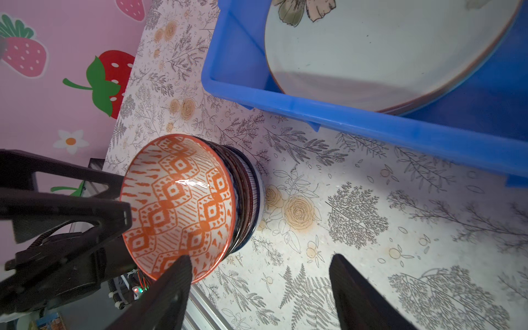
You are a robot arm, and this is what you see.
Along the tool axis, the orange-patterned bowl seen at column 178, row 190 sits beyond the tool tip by four inches.
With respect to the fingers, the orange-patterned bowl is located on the left.
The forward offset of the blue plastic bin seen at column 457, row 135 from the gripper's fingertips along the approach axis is one inch.
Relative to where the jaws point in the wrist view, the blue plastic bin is two inches up.
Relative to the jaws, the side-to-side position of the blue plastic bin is four inches to the right.
